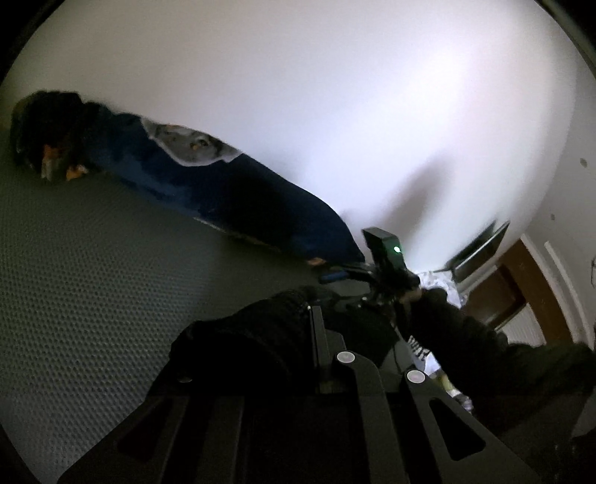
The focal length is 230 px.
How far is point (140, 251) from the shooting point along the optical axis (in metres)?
0.209

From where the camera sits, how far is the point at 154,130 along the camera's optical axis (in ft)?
0.678

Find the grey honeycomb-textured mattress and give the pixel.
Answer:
[93,298]

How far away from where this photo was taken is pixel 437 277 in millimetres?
1299

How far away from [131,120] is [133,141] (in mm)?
48

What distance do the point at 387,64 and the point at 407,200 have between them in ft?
1.427

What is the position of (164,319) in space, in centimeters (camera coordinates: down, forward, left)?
(6.6, 19.0, 13.1)

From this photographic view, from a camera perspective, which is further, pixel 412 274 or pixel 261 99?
pixel 412 274

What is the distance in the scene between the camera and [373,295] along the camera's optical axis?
341 mm

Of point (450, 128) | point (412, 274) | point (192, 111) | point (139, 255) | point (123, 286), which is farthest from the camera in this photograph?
point (450, 128)

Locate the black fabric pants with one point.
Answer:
(261, 335)

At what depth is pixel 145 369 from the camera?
0.474 ft

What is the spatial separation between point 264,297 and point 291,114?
297 millimetres

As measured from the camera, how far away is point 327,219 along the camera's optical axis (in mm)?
459

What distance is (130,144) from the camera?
7.13 inches

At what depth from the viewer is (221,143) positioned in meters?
0.270

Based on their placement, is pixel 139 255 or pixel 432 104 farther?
pixel 432 104

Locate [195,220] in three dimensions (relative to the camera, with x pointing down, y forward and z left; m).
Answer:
(-0.046, 0.310, 0.150)

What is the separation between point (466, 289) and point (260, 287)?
13.618ft
